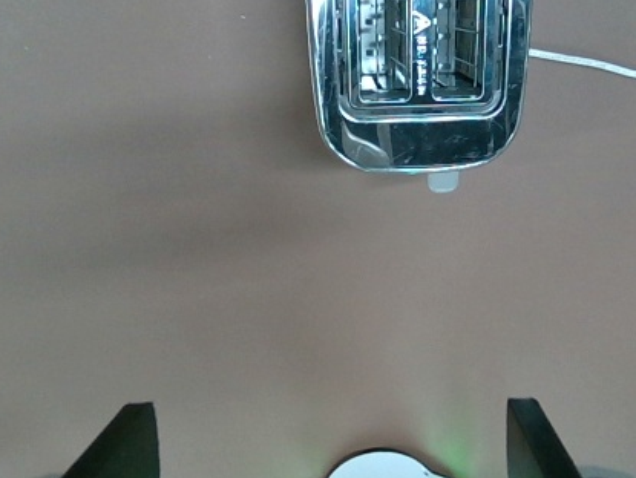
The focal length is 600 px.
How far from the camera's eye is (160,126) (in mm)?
605

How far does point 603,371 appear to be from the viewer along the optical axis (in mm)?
700

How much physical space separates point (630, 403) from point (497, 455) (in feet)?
0.584

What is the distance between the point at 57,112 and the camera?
602mm

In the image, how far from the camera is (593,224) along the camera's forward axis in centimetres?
62.9

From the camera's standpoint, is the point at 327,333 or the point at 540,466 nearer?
the point at 540,466

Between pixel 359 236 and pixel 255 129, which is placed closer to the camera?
pixel 255 129

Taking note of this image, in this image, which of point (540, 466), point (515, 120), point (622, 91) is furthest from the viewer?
point (622, 91)

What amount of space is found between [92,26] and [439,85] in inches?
13.64

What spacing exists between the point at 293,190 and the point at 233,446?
336mm

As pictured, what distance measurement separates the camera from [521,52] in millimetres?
400

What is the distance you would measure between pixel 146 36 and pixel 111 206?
0.592ft

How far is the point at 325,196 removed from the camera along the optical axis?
0.627 metres

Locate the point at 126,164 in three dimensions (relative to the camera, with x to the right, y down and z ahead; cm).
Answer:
(-19.4, -7.7, 62.1)

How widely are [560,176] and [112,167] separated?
18.41 inches

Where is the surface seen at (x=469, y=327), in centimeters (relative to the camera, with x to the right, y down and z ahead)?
(17.6, 10.1, 68.1)

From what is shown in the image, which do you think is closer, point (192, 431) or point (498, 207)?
point (498, 207)

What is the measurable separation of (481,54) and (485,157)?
0.243 feet

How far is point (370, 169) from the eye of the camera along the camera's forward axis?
0.433 m

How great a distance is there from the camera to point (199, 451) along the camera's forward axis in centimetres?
75.5

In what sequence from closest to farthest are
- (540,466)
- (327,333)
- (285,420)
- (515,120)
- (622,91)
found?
(540,466), (515,120), (622,91), (327,333), (285,420)

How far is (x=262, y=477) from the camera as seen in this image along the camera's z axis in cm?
76.9

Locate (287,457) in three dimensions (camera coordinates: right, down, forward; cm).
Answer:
(-3.6, 26.8, 75.6)
